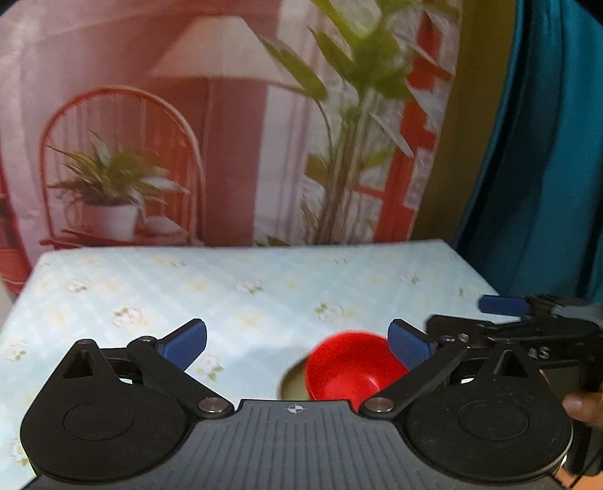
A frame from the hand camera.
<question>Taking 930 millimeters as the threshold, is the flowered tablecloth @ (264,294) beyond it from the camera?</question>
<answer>No</answer>
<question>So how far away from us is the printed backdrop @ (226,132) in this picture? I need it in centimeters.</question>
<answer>The depth is 48.7 centimeters.</answer>
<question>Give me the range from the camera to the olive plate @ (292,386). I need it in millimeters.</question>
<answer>283 millimeters from the camera.</answer>
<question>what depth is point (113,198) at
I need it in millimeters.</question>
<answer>I'd estimate 503 millimeters.</answer>
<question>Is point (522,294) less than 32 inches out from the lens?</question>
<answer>Yes</answer>
